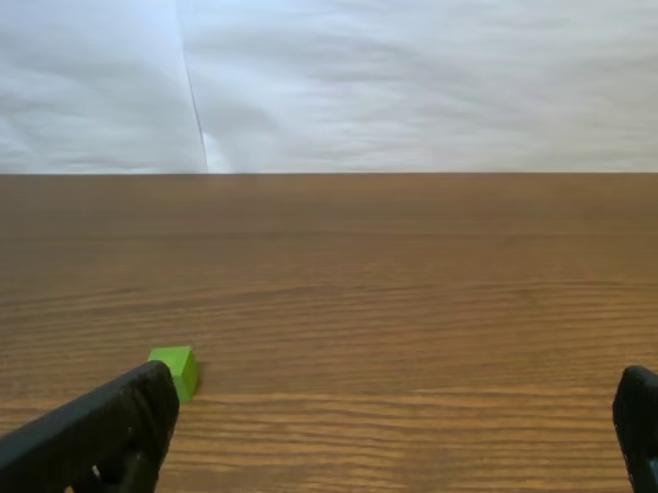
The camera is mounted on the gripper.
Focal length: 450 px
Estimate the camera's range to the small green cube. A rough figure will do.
Roughly 30 centimetres

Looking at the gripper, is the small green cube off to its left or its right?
Left

